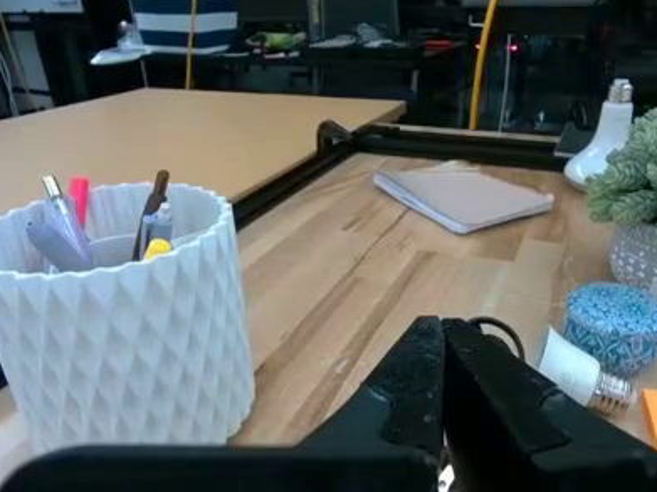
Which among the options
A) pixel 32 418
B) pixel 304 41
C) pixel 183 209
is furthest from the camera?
pixel 304 41

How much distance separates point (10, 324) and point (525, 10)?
1037 mm

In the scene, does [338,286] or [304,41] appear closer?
[338,286]

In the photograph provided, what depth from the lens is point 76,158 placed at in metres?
0.871

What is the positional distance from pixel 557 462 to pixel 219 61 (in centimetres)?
266.7

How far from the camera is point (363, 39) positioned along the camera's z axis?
8.081 ft

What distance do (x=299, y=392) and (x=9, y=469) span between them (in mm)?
158

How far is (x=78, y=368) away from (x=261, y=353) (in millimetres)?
148

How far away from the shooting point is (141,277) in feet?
0.770

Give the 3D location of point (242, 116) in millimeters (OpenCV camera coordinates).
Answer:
(-168, -259, 1110)

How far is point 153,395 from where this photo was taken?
259 millimetres

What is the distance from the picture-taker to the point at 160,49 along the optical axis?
2.570 m

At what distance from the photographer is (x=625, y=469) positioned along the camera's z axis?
0.122 ft

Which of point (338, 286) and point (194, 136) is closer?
point (338, 286)

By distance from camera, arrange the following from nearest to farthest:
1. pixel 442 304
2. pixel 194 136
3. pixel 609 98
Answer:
1. pixel 442 304
2. pixel 609 98
3. pixel 194 136

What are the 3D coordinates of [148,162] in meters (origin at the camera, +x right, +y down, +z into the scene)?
(-0.263, -0.124, 0.832)

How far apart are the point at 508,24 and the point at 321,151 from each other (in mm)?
515

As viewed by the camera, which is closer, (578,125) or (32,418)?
(32,418)

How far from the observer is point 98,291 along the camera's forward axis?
230mm

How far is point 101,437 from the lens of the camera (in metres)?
0.262

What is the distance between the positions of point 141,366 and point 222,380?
4.7 centimetres

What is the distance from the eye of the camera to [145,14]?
2.534m

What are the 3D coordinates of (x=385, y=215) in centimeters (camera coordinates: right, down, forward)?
(6.3, -3.3, 58.9)
